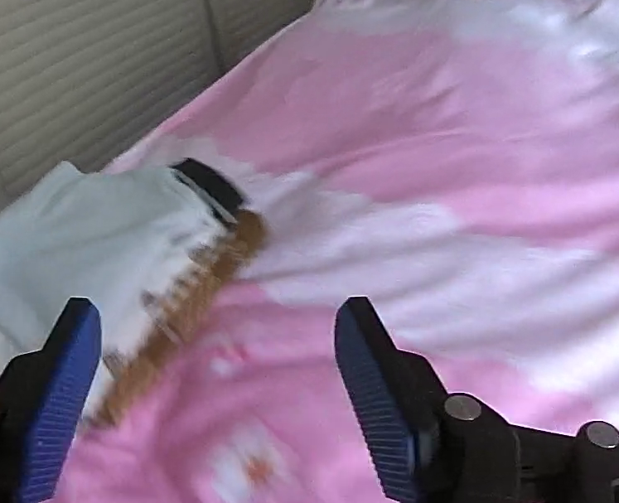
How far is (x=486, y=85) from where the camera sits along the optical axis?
1.816 feet

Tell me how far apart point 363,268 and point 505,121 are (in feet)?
0.774

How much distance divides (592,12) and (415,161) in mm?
367

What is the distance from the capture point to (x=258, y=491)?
1.035 feet

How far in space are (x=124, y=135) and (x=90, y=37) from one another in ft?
1.008

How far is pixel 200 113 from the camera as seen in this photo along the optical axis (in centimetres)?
68.7

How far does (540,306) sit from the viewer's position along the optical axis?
1.233 feet

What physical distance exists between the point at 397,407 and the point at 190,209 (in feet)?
1.196

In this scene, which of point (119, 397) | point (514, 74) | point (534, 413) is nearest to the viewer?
point (534, 413)

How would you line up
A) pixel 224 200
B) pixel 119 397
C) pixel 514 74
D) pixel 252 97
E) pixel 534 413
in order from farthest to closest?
1. pixel 252 97
2. pixel 514 74
3. pixel 224 200
4. pixel 119 397
5. pixel 534 413

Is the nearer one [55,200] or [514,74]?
[55,200]

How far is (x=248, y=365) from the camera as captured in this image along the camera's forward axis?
0.399 m

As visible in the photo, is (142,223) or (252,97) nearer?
(142,223)

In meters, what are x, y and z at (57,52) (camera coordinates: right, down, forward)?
(-0.616, -0.483, 1.084)

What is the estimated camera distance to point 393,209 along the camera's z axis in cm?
47.8

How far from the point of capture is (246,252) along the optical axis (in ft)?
1.625

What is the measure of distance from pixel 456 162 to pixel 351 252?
14.1cm

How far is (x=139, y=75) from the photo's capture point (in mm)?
1346

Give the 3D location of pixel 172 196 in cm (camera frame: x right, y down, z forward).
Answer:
(-11.7, -4.6, 42.9)

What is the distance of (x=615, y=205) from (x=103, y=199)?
1.541ft

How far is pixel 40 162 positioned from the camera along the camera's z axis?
1137 mm

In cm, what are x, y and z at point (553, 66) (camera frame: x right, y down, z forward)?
(30.7, -20.7, 54.5)

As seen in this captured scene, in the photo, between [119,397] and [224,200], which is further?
[224,200]
